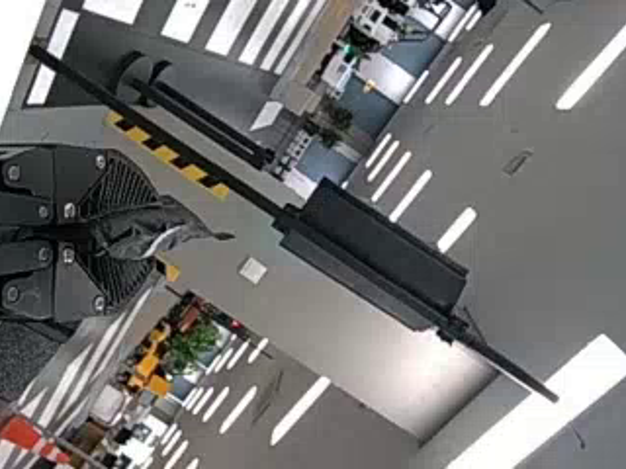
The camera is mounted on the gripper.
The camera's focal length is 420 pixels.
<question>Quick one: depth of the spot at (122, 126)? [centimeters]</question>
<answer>About 219.9cm.</answer>
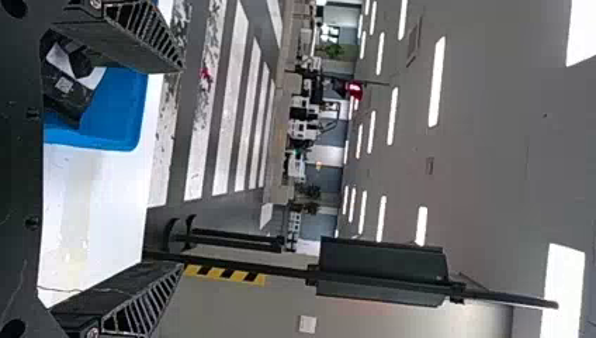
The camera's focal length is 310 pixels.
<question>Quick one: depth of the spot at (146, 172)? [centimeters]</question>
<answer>About 62.0cm.</answer>
